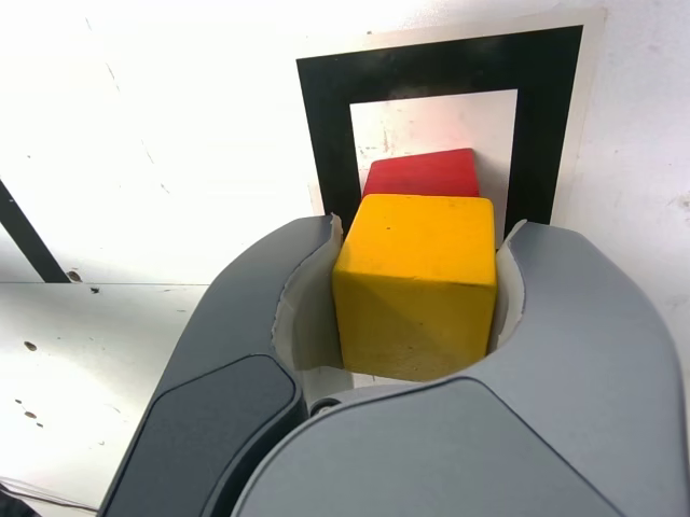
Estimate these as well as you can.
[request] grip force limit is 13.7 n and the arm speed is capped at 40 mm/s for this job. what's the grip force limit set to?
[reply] 13.7 n
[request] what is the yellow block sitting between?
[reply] the two gripper jaws
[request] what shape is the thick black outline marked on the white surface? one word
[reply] square
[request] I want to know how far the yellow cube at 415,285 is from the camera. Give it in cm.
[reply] Approx. 10.0 cm
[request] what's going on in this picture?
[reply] a grey gripper is holding a yellow block above a white surface, with a red block behind it and a black square outline around that spot.
